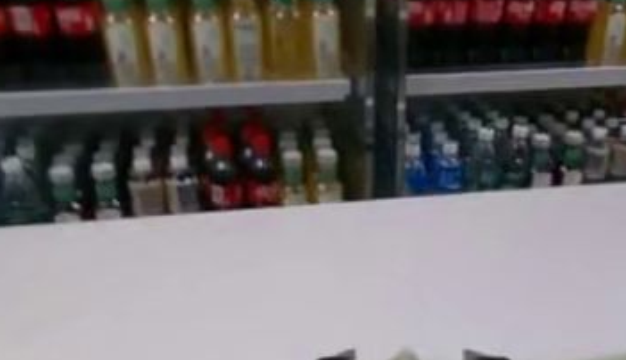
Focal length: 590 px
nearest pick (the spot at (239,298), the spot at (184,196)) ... spot at (239,298)
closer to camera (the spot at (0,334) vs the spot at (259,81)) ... spot at (0,334)
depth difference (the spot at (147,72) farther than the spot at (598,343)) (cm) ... 81.0
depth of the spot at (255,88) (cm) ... 111.4
